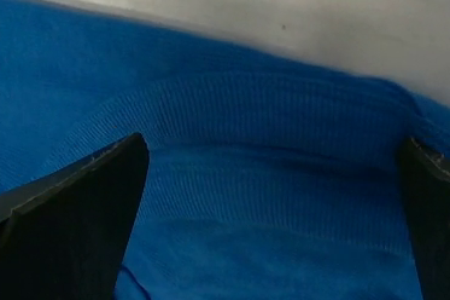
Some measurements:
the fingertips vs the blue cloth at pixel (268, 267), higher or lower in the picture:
Higher.
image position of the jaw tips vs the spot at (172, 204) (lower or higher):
Higher.
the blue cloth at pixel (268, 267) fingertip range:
6 centimetres.
